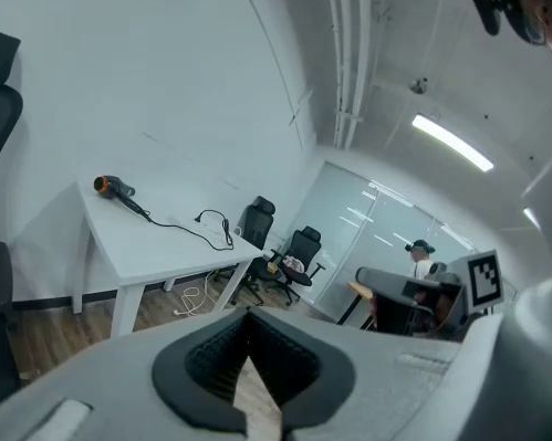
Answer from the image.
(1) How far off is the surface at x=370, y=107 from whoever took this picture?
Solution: approximately 2.66 m
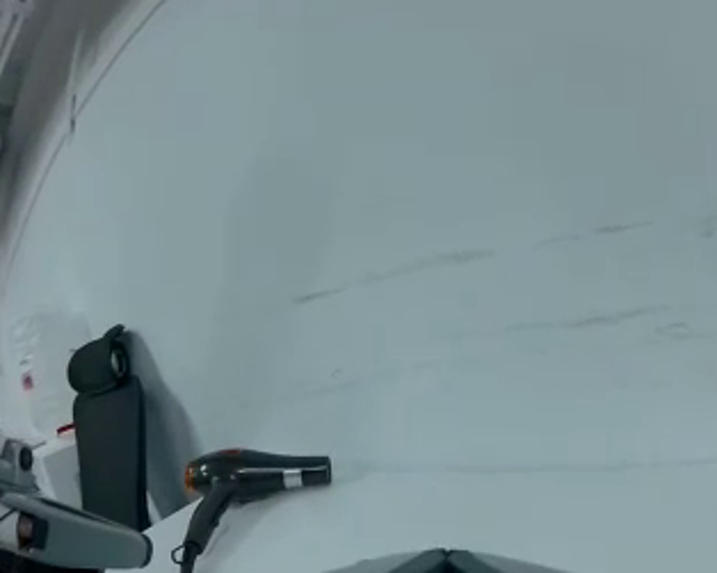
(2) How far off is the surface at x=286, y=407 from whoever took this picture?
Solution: approximately 0.64 m
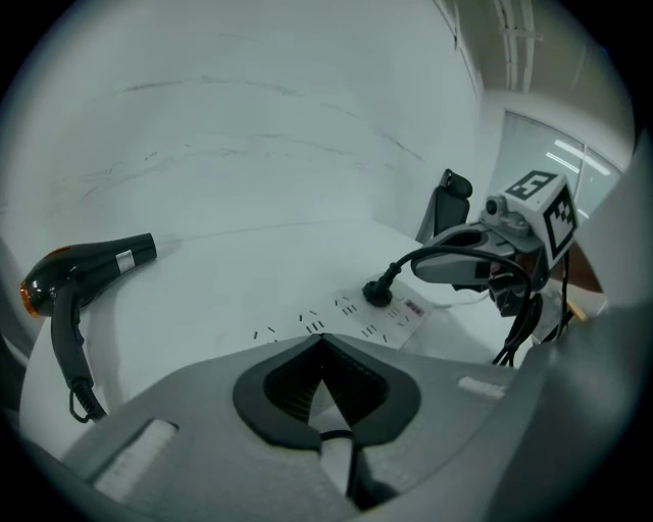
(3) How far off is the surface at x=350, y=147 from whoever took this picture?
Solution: approximately 0.37 m
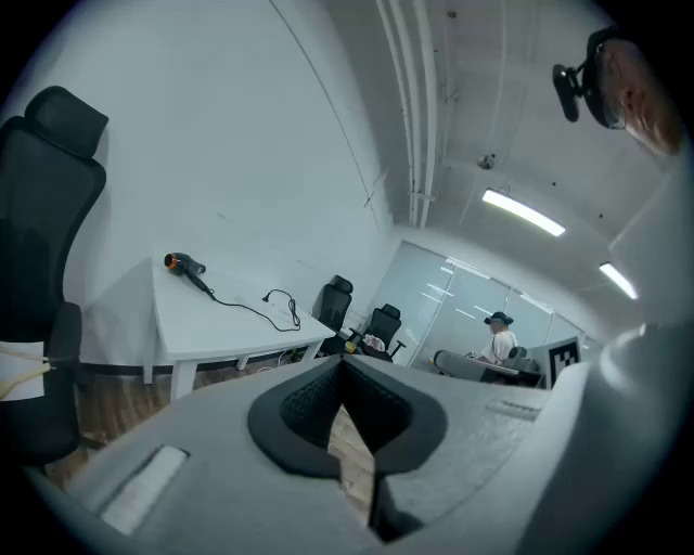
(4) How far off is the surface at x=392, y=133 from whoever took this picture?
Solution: approximately 1.71 m
